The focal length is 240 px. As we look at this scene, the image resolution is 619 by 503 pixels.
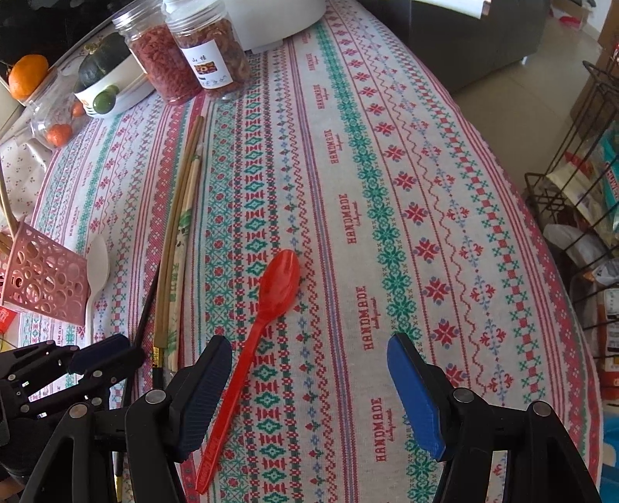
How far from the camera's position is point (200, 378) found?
8.4 cm

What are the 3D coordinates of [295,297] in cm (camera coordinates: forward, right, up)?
(18.8, -1.0, -2.5)

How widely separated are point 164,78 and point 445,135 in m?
0.310

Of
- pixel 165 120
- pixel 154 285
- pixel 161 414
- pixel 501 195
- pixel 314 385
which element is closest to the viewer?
pixel 161 414

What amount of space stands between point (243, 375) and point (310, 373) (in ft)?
0.144

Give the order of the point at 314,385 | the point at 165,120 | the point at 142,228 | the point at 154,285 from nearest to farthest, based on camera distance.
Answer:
1. the point at 314,385
2. the point at 154,285
3. the point at 142,228
4. the point at 165,120

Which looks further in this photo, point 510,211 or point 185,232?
point 185,232

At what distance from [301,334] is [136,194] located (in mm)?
222

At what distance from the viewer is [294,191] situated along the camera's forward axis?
0.218 metres

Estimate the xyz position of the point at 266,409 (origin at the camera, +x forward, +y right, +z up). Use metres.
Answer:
(0.164, -0.029, -0.097)

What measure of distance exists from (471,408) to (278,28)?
0.405 metres

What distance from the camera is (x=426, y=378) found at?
0.271 feet

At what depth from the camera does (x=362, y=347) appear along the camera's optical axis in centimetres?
16.9

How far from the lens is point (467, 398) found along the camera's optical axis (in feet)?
0.230

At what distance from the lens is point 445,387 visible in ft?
0.255

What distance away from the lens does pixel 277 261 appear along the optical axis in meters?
0.187

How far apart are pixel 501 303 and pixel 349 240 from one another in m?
0.117

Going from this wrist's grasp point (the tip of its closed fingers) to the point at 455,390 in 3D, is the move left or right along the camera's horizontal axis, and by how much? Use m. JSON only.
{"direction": "right", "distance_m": 0.044}

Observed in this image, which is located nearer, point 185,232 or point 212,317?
point 212,317

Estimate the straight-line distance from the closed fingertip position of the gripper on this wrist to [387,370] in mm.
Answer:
64

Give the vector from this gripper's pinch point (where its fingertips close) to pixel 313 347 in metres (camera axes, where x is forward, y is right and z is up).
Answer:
(0.045, 0.001, -0.019)

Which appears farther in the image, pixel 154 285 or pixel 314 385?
pixel 154 285

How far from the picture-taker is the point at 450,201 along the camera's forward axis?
193 millimetres

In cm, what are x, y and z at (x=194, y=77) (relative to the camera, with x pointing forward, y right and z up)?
(27.4, -14.3, 22.3)

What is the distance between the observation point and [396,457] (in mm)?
138

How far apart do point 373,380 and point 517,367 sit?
0.099 metres

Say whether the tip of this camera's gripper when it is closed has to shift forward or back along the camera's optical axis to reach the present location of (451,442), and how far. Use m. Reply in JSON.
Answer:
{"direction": "back", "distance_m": 0.071}
